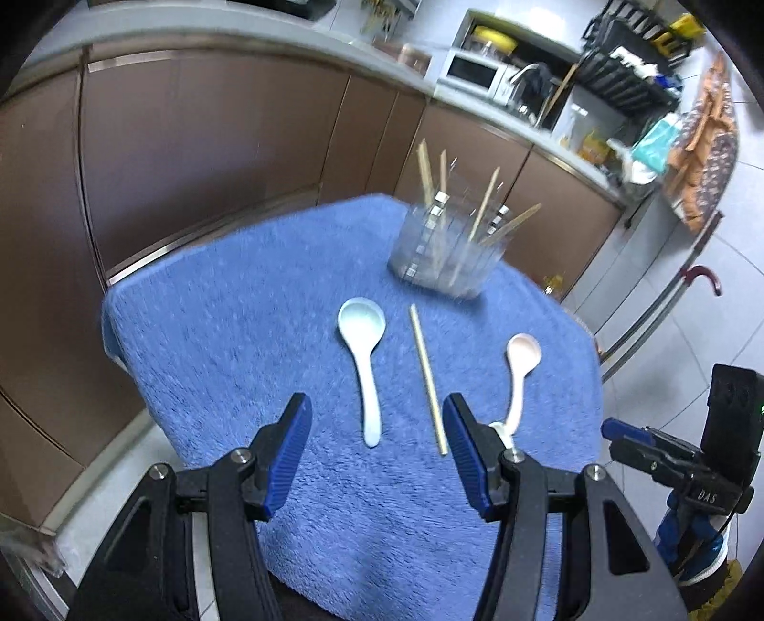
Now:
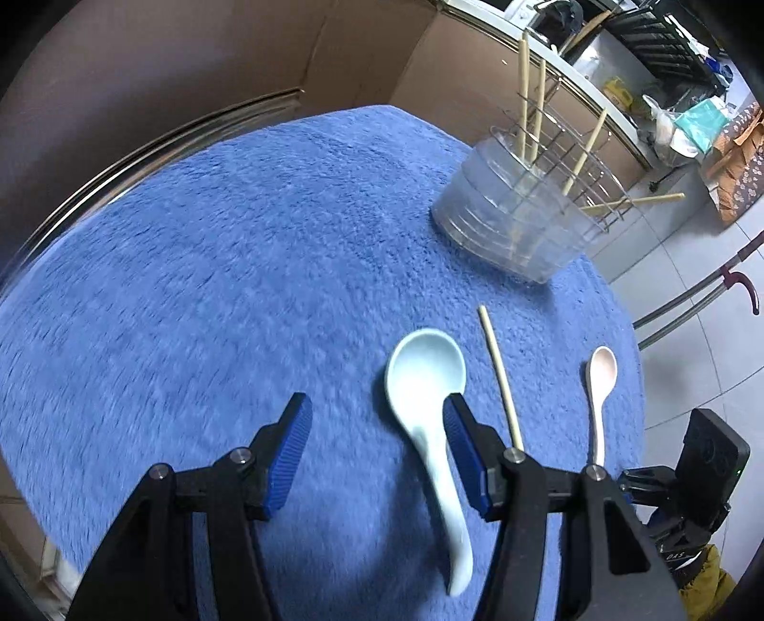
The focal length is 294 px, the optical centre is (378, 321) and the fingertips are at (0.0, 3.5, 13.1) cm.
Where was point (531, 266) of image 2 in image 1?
[457, 286]
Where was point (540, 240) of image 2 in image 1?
[458, 265]
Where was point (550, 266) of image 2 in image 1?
[473, 283]
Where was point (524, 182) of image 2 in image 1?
[431, 219]
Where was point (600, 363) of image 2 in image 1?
[520, 345]
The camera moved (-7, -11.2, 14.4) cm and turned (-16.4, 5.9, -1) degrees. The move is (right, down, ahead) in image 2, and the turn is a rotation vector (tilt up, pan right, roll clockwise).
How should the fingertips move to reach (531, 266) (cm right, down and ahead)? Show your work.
Same point in image 1: (457, 286)
Lens distortion: too large to triangulate
Depth by eye ≈ 23.3 cm
Right of the camera ≈ 13.7 cm
Down from the camera ≈ -4.9 cm
Offset = (right, down, depth) - fingertips = (13.7, -4.9, 23.3) - (0.0, 3.5, 13.1) = (13.7, -8.4, 10.2) cm
Between the fingers? no
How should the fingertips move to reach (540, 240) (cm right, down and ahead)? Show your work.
Same point in image 1: (458, 265)
Lens distortion: too large to triangulate
Depth by eye ≈ 20.6 cm
Right of the camera ≈ 13.2 cm
Down from the camera ≈ -6.7 cm
Offset = (right, down, depth) - fingertips = (13.2, -6.7, 20.6) - (0.0, 3.5, 13.1) = (13.2, -10.2, 7.5) cm
Between the fingers? no
